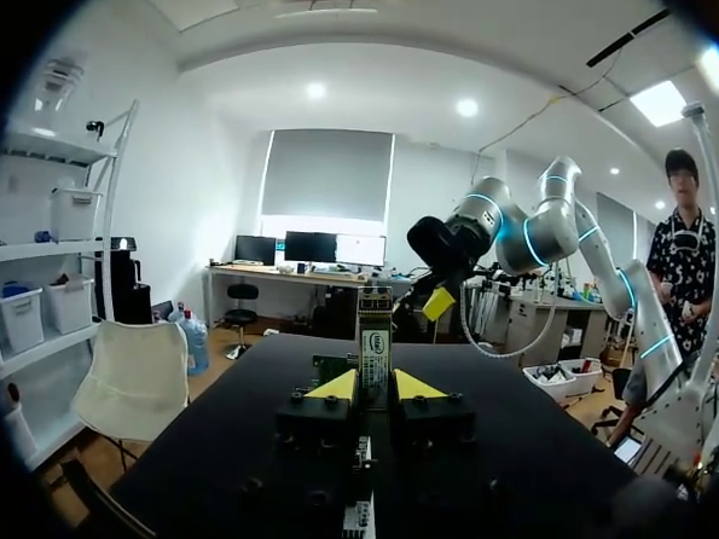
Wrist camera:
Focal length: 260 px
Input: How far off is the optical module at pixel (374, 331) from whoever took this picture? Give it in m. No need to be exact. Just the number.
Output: 0.1
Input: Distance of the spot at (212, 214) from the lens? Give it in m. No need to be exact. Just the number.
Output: 2.5
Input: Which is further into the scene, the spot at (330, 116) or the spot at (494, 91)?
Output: spot at (330, 116)
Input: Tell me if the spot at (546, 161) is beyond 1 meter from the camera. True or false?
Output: True
